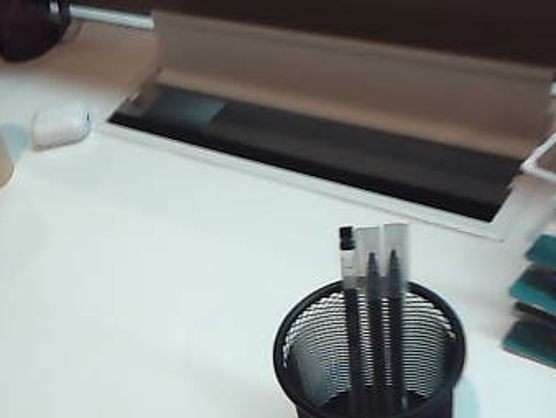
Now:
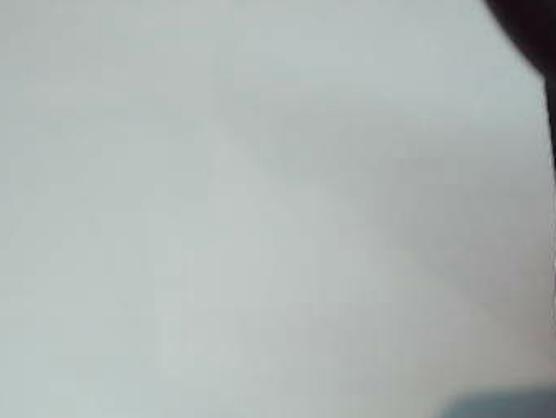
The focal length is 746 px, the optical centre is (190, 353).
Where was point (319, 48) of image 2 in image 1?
[237, 362]
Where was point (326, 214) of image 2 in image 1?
out of view
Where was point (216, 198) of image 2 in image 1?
[196, 413]
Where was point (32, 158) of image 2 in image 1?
[106, 388]
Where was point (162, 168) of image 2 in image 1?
[172, 399]
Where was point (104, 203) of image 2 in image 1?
[145, 410]
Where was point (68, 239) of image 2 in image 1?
out of view
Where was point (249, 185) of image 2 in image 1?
[210, 409]
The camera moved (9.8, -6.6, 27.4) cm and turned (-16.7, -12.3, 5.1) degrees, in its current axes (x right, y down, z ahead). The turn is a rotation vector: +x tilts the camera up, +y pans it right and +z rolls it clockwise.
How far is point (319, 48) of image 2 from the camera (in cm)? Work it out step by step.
In image 1: (237, 362)
Lens distortion: small
Corrected for the turn = (237, 362) rotated by (16.7, 12.3, -5.1) degrees = (400, 122)
Parallax in x = 400 - 319 = 81 px
Pixels from centre = 400 - 190 = 210 px
Depth = (focal length * move right - pixels from centre * move ahead) / parallax = (746 * 9.8 - 210 * 27.4) / 81 = (7310.8 - 5754) / 81 = 1556.8 / 81 = 19.2 cm
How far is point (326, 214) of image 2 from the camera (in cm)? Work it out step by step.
In image 1: out of view, so can't triangulate
Estimated depth ≈ 17.4 cm
